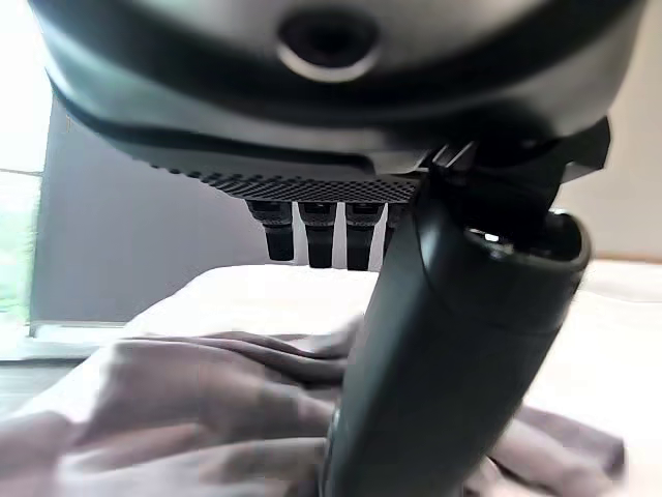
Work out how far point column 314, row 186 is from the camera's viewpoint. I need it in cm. 8.8 centimeters
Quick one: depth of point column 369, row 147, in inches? 2.3 inches
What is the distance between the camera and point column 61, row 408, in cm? 16.5 centimeters
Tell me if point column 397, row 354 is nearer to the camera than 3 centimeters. no
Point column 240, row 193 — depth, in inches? 3.8 inches
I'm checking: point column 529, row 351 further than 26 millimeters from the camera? yes
